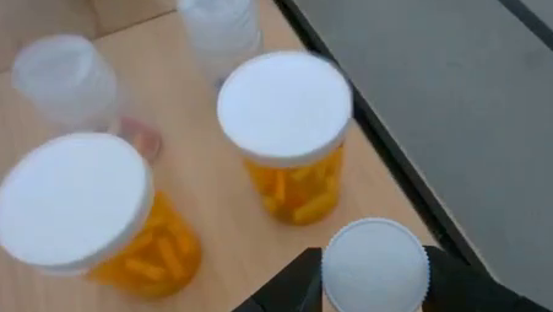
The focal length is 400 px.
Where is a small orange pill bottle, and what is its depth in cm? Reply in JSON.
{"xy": [85, 220], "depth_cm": 11.2}
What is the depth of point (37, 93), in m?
0.15
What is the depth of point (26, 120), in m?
0.21
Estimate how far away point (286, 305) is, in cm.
7.0
